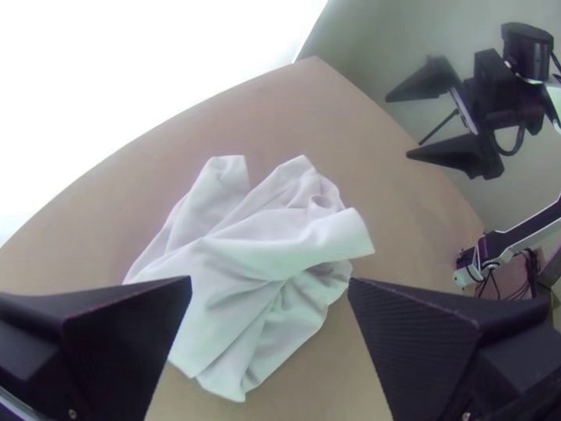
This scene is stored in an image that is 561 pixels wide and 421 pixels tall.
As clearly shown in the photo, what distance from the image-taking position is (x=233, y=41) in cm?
68.7

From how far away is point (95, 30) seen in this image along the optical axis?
0.331m

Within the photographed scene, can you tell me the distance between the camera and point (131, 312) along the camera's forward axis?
0.062 metres

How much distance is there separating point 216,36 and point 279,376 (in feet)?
2.580

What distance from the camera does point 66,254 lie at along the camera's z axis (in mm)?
270

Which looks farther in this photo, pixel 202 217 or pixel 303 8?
pixel 303 8

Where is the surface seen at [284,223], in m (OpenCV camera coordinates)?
(0.005, 0.016, 0.326)

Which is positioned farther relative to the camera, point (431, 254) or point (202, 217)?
point (431, 254)

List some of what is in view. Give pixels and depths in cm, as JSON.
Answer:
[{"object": "cloth", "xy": [265, 265], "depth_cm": 28.0}]

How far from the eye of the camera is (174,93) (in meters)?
0.684

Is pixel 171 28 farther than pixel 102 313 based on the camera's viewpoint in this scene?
Yes

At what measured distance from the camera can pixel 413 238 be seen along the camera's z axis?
516mm

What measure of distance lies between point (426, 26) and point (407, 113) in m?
0.635

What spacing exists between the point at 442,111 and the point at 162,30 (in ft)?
4.110

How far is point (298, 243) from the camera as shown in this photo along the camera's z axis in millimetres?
264

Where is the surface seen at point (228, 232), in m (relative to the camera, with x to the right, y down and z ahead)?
(-0.059, 0.025, 0.305)

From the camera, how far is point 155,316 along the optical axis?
0.248 feet

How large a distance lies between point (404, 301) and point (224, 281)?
0.759ft
